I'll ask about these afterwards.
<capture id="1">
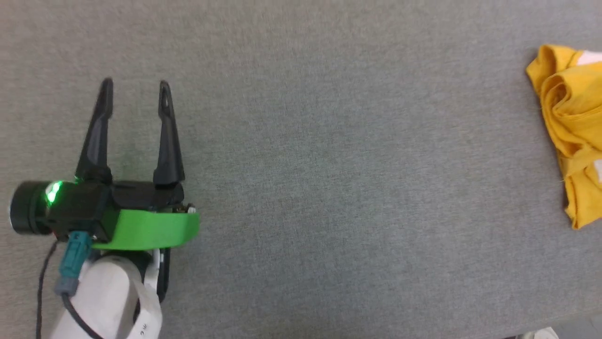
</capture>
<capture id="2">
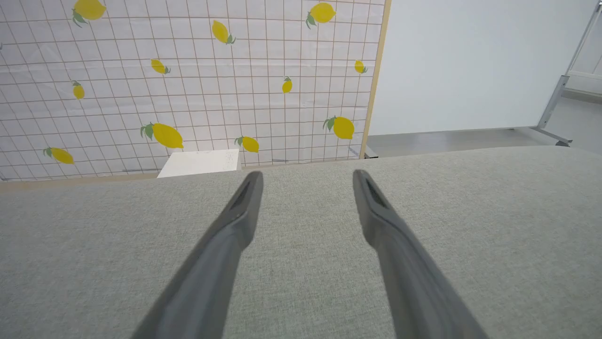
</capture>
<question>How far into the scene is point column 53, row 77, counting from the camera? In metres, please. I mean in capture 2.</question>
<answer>0.584</answer>
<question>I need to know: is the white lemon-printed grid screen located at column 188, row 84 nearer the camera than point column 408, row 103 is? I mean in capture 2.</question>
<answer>yes</answer>
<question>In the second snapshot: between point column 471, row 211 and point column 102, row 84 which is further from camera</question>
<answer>point column 102, row 84</answer>
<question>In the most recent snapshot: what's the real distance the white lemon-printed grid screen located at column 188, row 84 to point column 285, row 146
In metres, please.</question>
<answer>0.368</answer>
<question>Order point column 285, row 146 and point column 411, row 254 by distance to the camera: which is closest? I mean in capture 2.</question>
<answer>point column 411, row 254</answer>
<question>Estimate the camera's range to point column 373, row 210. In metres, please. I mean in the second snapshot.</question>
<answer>0.082</answer>
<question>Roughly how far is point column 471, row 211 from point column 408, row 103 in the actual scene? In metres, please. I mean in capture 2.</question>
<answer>0.911</answer>
